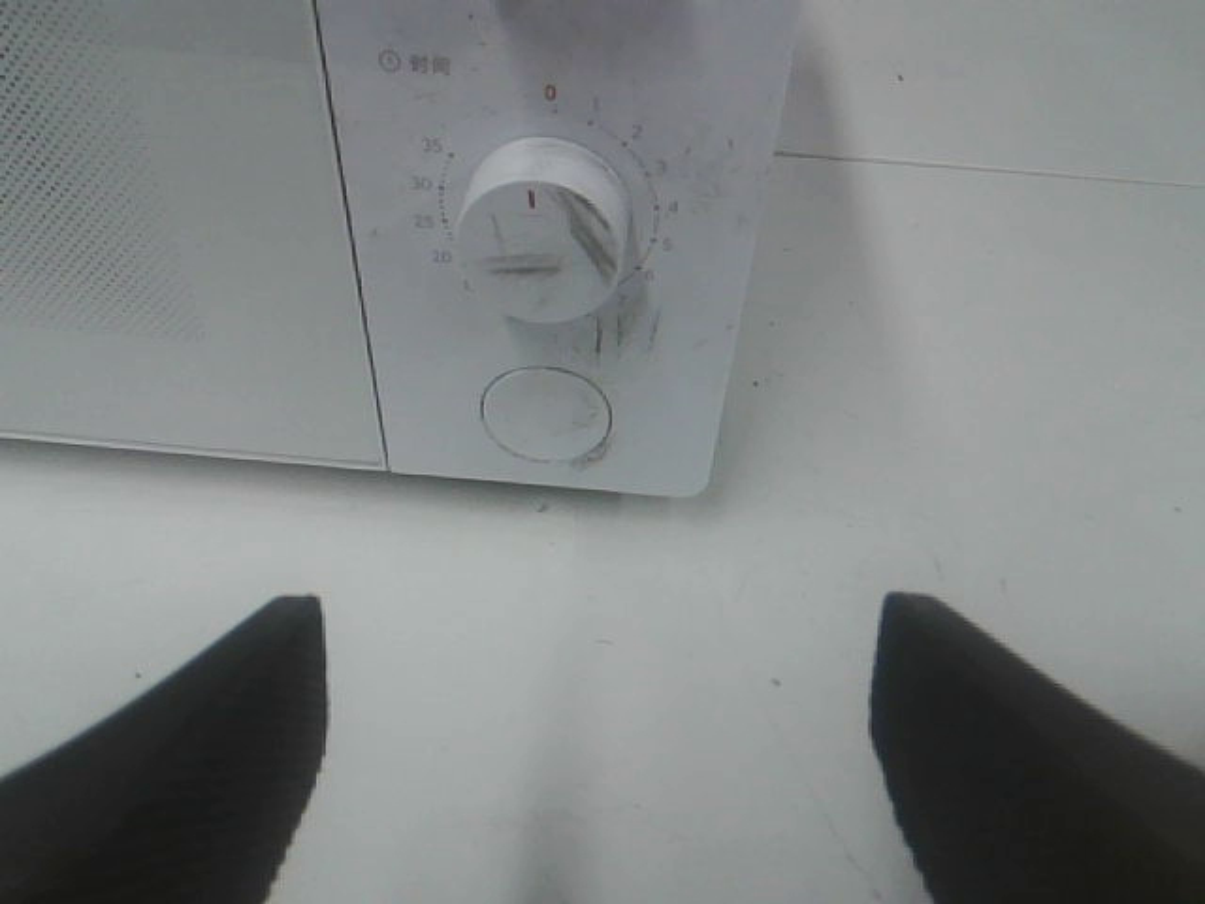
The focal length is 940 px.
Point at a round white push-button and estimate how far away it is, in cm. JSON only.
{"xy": [548, 417], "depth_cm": 25.5}
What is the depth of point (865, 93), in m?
0.525
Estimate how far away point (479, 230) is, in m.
0.196
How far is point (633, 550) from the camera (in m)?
0.281
